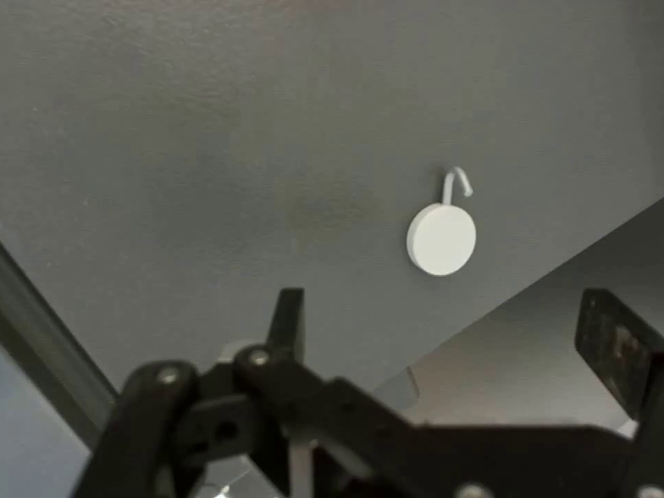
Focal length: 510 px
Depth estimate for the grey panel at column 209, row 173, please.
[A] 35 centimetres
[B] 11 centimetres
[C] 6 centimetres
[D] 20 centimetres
D
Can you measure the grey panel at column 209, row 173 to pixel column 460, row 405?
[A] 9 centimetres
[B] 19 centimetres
B
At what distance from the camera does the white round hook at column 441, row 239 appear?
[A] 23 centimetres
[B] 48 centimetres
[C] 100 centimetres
A
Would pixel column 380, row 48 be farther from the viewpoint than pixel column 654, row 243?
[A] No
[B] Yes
A
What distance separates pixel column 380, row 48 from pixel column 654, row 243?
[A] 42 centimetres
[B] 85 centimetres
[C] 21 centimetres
C
